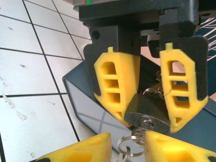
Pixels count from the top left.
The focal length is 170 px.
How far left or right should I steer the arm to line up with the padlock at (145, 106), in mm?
13 mm right.

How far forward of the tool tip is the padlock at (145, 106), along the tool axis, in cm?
Roughly 3.0 cm.

